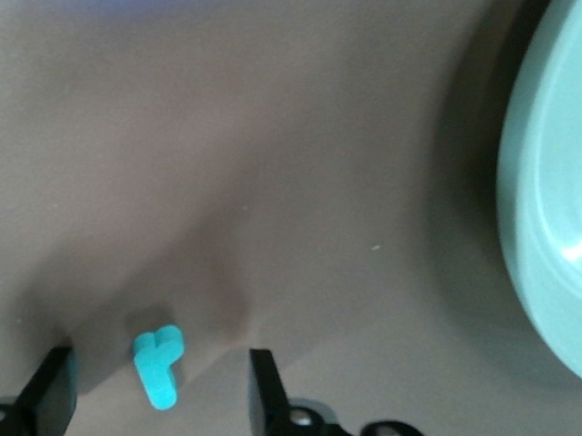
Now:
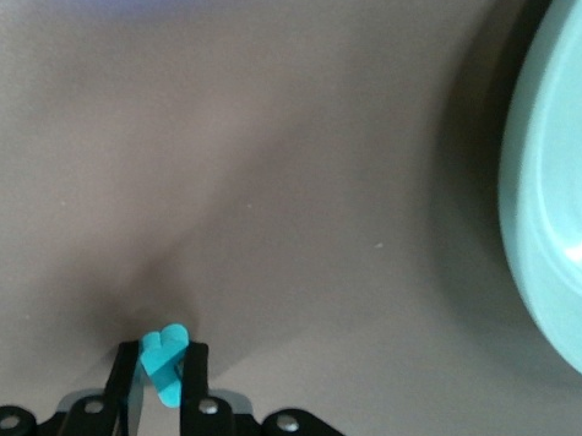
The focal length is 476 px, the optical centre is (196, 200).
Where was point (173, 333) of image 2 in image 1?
[168, 334]
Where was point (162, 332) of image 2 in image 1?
[156, 333]
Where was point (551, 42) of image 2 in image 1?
[550, 42]
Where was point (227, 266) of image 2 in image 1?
[222, 269]
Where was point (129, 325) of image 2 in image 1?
[123, 327]
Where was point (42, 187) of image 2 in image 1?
[33, 189]
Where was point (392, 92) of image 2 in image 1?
[389, 93]
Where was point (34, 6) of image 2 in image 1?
[25, 5]
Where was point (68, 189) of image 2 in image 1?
[60, 191]
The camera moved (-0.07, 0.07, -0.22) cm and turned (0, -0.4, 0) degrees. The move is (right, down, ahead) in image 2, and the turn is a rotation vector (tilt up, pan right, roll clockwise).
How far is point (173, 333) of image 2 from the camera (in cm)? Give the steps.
Match in image 1: (168, 334)
Lens distortion: small
Without the rotation = (168, 334) rotated by (0, 0.4, 0) degrees = (171, 334)
Parallax in x = 171 - 173 = -2 px, too small to triangulate
Depth by eye ~ 15.3 cm
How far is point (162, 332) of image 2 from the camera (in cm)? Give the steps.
Match in image 1: (156, 333)
Lens distortion: small
Without the rotation = (156, 333) rotated by (0, 0.4, 0) degrees = (159, 333)
Parallax in x = 159 - 162 = -3 px, too small to triangulate
Depth by eye ~ 15.6 cm
